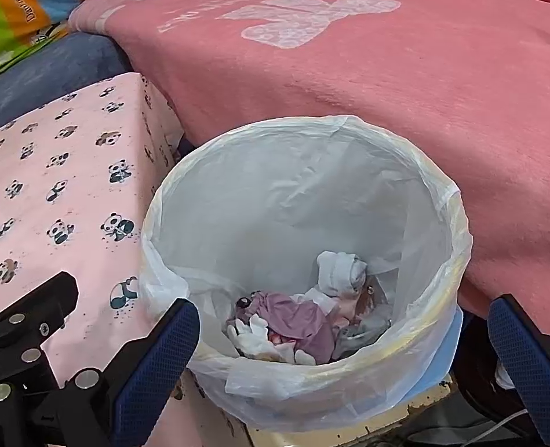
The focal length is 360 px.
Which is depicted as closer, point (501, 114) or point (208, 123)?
point (501, 114)

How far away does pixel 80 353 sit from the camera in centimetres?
21.9

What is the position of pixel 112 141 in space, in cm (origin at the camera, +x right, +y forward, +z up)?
(-19.7, 38.9, 9.2)

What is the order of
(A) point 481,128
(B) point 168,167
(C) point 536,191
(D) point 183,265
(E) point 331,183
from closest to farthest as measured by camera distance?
(C) point 536,191
(A) point 481,128
(D) point 183,265
(E) point 331,183
(B) point 168,167

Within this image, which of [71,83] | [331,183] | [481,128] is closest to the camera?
[481,128]

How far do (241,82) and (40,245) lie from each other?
0.303 metres

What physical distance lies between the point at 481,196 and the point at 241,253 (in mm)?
267

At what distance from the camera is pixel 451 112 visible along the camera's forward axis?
28.2 centimetres

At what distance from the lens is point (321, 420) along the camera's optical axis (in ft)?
0.673

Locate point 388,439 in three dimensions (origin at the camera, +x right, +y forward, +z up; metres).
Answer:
(0.250, 0.737, -0.537)

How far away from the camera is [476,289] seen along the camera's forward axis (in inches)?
12.21

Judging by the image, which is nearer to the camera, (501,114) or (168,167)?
(501,114)

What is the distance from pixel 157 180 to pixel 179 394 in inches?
10.74

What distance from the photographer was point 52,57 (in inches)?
30.61

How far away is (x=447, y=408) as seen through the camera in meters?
0.755

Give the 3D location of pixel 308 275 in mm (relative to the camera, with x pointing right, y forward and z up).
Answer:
(42, 457, -67)

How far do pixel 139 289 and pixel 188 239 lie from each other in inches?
4.04

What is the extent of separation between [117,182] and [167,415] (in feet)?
0.758

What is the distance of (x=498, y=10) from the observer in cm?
45.2

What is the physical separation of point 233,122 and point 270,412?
39.5 cm

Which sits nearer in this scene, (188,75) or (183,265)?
(183,265)

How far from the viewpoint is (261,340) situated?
36.5 centimetres

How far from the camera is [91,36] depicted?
79.1 cm
